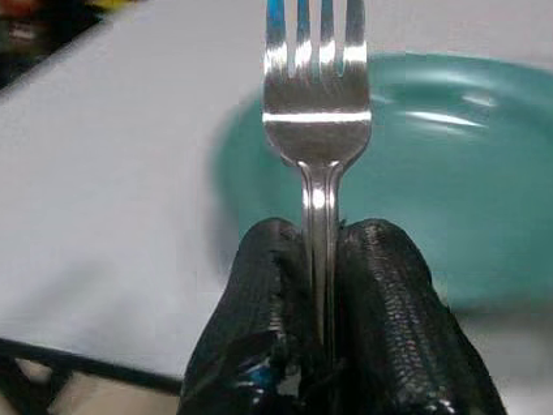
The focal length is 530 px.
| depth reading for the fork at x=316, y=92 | 4.6 in |
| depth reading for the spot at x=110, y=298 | 10.1 in |
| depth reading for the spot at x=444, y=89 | 13.0 in |
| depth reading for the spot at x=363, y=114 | 4.5 in |
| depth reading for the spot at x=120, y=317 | 9.7 in |
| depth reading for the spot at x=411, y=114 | 13.0 in |
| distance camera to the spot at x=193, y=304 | 9.7 in |
